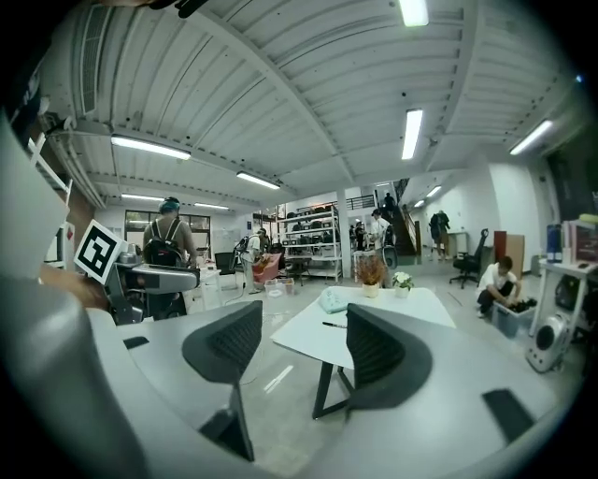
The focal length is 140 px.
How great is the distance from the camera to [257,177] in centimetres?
284.2

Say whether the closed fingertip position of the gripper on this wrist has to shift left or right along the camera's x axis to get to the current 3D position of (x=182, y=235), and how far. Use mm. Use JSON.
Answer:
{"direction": "left", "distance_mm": 943}

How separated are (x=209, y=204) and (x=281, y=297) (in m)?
4.11

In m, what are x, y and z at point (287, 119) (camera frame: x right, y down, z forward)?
(-0.189, -1.720, 1.716)

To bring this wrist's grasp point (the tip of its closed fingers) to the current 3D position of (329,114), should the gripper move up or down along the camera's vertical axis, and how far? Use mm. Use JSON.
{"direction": "up", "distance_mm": 1812}

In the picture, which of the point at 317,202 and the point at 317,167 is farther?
the point at 317,202

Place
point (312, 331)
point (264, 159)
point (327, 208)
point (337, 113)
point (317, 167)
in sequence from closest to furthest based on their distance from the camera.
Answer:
point (312, 331)
point (337, 113)
point (264, 159)
point (317, 167)
point (327, 208)

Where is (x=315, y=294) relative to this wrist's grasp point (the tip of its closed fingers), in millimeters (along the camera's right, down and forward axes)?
(323, 1139, 2736)

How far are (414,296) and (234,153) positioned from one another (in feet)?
10.72

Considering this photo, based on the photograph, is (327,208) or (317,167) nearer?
(317,167)

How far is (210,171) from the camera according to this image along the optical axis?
2.88 meters

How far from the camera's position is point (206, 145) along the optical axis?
1967 mm

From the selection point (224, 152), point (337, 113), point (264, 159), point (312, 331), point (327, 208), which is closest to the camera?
point (312, 331)

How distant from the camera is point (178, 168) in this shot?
2.46 metres

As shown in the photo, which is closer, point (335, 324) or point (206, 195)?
point (335, 324)

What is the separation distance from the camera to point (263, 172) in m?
3.28

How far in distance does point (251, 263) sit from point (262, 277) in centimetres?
40.6

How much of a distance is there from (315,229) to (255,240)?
5.552ft

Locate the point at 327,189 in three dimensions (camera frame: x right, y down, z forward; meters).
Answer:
(0.830, -1.458, 4.160)

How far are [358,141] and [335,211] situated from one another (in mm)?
1940

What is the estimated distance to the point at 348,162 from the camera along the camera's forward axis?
297.9 cm

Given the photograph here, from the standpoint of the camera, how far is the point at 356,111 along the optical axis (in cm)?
154.7

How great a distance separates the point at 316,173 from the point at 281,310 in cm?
326.5

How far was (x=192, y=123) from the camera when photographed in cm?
142.3

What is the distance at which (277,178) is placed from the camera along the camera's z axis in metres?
3.67

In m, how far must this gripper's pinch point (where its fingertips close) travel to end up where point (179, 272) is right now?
0.19

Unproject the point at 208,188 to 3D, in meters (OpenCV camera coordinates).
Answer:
(-2.772, -1.479, 3.750)
